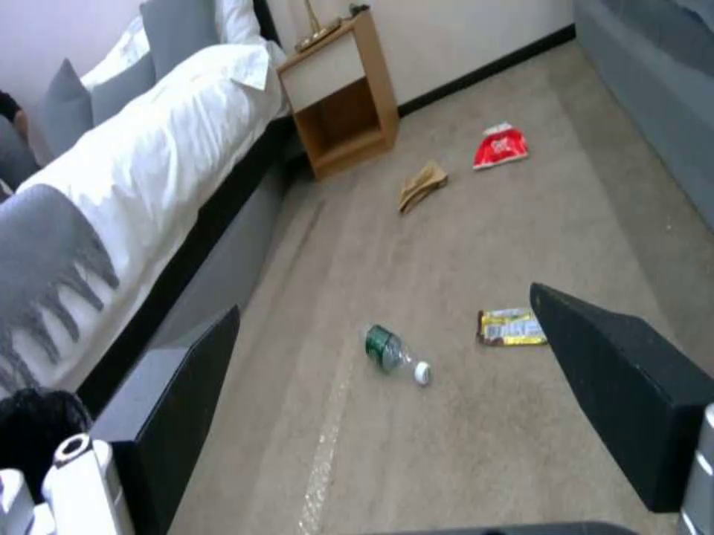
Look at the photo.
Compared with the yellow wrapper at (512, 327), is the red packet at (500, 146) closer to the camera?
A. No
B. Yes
A
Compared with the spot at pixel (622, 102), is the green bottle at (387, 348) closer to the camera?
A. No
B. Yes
B
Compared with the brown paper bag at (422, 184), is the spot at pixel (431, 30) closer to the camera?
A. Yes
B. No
B
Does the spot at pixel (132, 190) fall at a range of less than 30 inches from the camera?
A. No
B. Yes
A
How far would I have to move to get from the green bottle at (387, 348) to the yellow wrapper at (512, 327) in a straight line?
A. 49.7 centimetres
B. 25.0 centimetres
B
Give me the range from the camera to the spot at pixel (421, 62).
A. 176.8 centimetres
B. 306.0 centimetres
A
